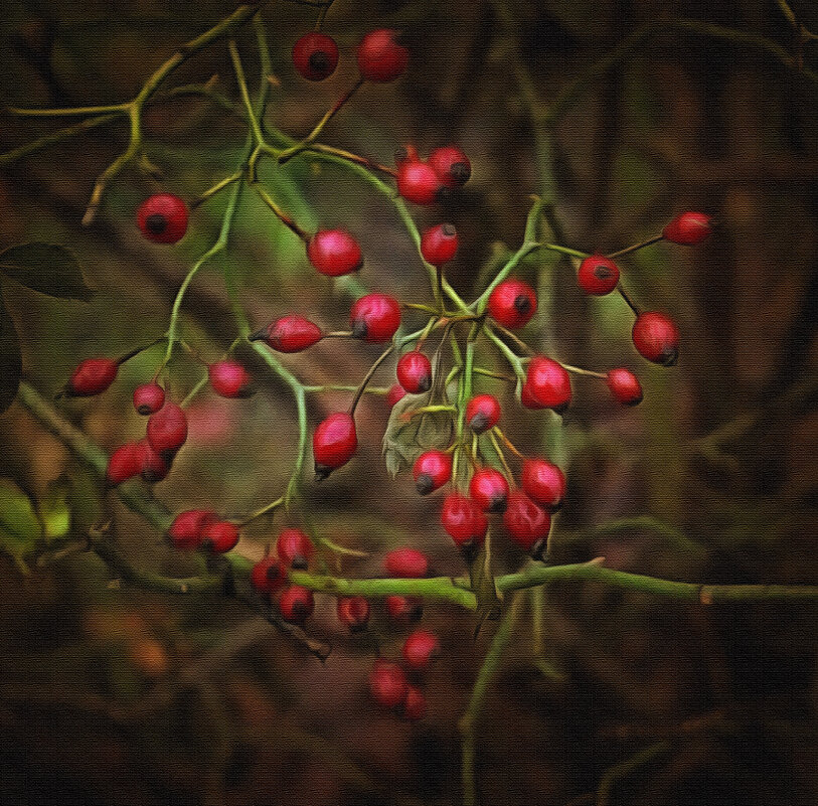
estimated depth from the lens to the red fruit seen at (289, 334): 16.9 centimetres
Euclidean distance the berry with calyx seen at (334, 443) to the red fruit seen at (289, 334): 1.9 centimetres
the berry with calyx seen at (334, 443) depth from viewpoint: 16.9 centimetres
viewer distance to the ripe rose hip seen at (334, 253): 16.9 centimetres
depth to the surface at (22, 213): 17.8 centimetres
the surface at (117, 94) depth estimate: 17.5 centimetres
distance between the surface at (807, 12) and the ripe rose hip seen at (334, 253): 8.9 centimetres
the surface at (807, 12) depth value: 17.5 centimetres
